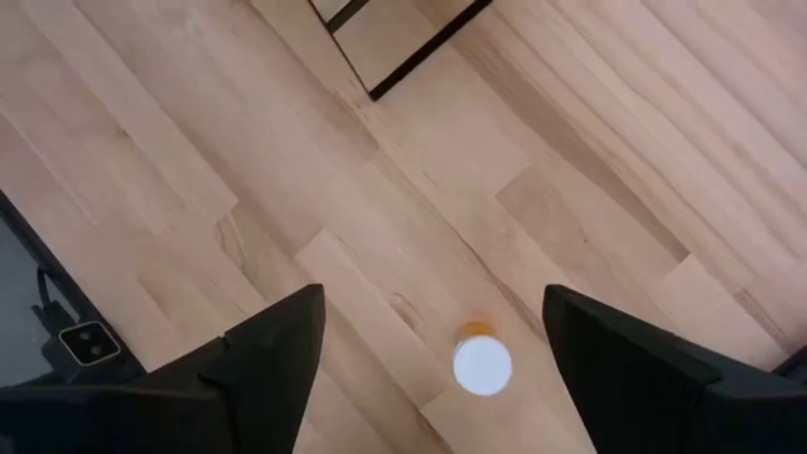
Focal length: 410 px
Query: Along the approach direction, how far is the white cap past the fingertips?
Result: Approximately 161 millimeters.
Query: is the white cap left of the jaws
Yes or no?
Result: no
